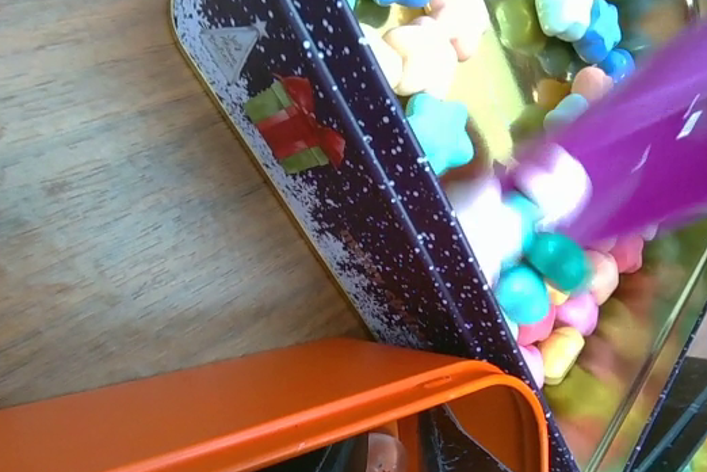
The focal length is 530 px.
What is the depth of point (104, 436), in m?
0.081
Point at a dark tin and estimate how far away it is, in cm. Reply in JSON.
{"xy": [346, 210], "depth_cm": 11.6}
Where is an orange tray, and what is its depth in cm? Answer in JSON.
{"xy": [251, 407], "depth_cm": 9.1}
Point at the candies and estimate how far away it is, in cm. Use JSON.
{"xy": [440, 132], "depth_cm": 15.0}
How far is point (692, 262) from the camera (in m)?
0.223
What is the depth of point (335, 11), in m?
0.084
